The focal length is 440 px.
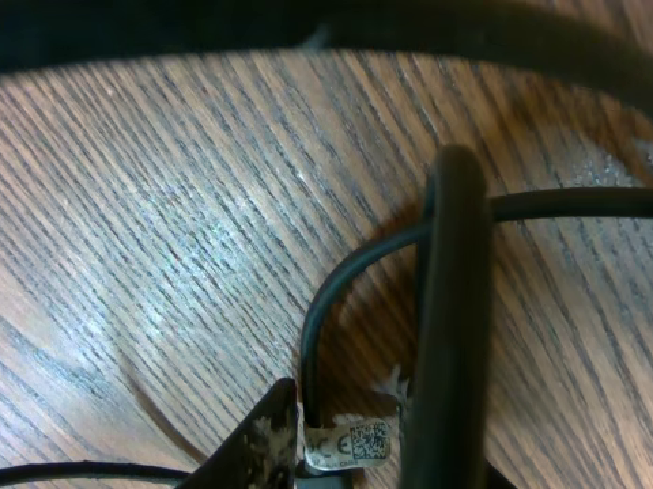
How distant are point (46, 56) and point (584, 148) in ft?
0.314

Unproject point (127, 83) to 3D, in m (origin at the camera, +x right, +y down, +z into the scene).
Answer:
(-0.036, -0.030, 0.083)

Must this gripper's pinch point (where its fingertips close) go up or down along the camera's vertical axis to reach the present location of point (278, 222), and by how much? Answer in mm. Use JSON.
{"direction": "up", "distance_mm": 38}

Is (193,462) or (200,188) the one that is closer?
(200,188)

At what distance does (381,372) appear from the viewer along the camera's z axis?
0.305 feet

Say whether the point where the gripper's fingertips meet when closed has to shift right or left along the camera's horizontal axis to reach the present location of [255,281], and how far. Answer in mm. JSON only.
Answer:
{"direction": "left", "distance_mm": 20}

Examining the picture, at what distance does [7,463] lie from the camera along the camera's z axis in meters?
0.133

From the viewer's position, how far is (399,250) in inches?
3.25

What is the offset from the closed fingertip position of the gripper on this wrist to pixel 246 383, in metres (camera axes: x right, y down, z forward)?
(-0.023, -0.002, 0.008)

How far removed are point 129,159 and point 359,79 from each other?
47 mm

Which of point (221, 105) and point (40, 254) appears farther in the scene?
point (40, 254)

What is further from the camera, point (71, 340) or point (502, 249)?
point (71, 340)

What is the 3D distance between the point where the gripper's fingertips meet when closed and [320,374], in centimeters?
0.9

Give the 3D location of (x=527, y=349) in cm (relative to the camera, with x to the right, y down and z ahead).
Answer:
(4.0, 2.1, 8.5)

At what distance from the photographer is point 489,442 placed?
94 millimetres

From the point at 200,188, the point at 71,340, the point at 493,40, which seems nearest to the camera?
the point at 493,40

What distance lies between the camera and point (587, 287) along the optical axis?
0.078 metres

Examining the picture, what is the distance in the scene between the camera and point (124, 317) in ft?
0.338

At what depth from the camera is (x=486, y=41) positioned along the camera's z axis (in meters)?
0.067

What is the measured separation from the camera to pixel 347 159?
0.260ft

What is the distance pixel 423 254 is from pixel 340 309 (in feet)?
0.068

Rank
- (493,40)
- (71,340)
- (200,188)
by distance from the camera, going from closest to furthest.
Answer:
1. (493,40)
2. (200,188)
3. (71,340)

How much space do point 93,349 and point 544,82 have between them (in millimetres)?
112

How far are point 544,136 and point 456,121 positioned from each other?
0.015 m

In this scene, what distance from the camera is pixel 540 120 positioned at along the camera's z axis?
0.227ft

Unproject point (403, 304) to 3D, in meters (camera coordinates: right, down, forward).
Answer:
(0.015, 0.012, 0.086)

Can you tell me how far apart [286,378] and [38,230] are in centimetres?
6.3
